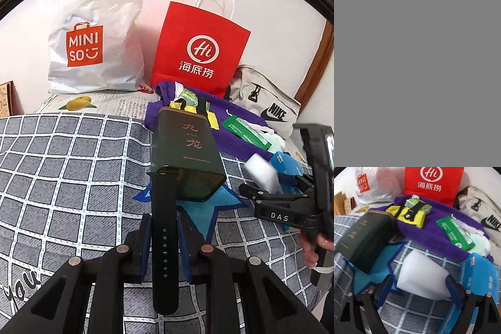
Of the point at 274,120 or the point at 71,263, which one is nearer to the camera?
the point at 71,263

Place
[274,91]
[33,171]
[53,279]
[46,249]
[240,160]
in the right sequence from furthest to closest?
[274,91] → [240,160] → [33,171] → [46,249] → [53,279]

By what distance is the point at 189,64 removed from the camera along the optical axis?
1.168 feet

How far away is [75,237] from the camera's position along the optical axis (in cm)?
13.4

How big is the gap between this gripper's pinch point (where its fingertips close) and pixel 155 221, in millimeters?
10

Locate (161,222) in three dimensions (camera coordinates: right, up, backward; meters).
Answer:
(-0.005, -0.044, -0.120)

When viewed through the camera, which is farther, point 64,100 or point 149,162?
point 64,100

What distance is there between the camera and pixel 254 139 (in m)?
0.330

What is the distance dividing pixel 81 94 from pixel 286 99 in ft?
2.169

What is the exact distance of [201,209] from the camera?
0.200 meters

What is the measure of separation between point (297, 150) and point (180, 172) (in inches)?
25.26

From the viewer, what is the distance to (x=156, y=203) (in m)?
0.130

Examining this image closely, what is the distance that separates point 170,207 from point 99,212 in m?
0.086

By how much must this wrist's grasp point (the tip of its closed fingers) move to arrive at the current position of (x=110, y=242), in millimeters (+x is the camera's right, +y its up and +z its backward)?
(-55, -33, -14)

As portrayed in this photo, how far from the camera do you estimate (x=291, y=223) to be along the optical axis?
0.390ft

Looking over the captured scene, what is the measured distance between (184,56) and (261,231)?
1.396 ft

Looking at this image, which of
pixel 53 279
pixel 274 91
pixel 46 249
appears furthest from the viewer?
pixel 274 91

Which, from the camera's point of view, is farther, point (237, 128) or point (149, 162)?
point (237, 128)

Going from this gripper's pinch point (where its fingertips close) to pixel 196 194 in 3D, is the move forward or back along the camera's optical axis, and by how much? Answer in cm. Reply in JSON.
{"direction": "forward", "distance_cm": 6.6}

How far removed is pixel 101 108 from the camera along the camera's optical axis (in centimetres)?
29.2

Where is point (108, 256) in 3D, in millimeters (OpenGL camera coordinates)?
(-30, -45, -66)

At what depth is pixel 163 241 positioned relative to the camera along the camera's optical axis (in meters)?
0.111

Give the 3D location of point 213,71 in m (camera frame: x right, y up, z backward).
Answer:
(0.130, 0.268, -0.370)

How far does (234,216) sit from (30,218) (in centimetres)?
26.9

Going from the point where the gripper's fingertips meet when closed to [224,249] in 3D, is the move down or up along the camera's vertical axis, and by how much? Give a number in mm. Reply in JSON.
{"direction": "down", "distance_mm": 55}

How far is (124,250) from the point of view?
73mm

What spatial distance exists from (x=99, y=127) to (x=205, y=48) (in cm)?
33.3
